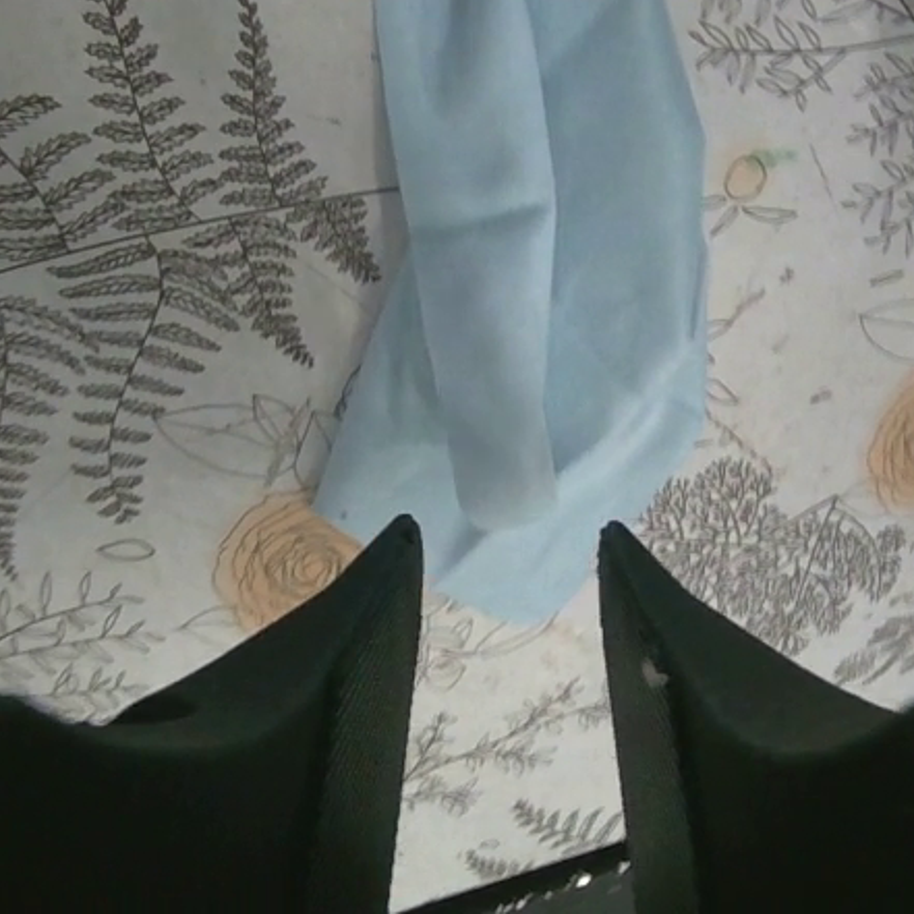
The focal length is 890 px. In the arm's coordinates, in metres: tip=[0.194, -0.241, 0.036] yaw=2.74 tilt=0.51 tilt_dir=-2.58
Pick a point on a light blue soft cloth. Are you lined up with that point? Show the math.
Light blue soft cloth: at (525, 415)
Going straight down, the gripper lands at: (486, 489)
Gap right in the picture ≈ 0.006 m
Gap up in the picture ≈ 0.016 m
Picture right, in the arm's axes = (cos(yaw), sin(yaw)) = (cos(2.74), sin(2.74)) = (-0.920, 0.391)
Picture up, in the arm's axes = (-sin(yaw), cos(yaw)) = (-0.391, -0.920)
Move = gap right × picture right + gap up × picture up = 0.006 × (-0.920, 0.391) + 0.016 × (-0.391, -0.920) = (-0.012, -0.012) m
Goal = tip + move = (0.194, -0.241) + (-0.012, -0.012) = (0.182, -0.253) m
Length of the move = √((-0.012)² + (-0.012)²) = 0.017 m
Lined up (within 0.02 m)? 0.017 < 0.02, so yes
